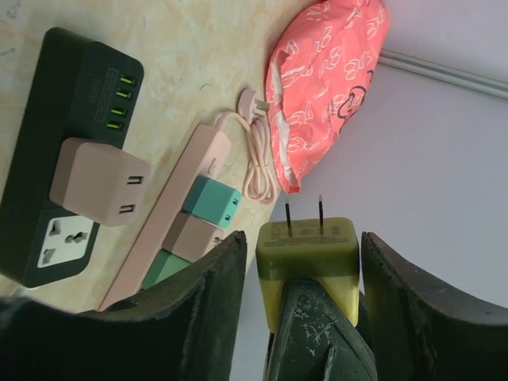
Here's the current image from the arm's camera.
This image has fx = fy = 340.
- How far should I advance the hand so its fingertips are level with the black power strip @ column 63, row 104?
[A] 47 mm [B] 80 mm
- [B] 80 mm
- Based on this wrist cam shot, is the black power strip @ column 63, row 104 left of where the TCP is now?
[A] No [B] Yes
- [B] Yes
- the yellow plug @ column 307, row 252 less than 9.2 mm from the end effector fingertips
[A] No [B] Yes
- [A] No
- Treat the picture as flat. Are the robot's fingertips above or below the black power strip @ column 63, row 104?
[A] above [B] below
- [B] below
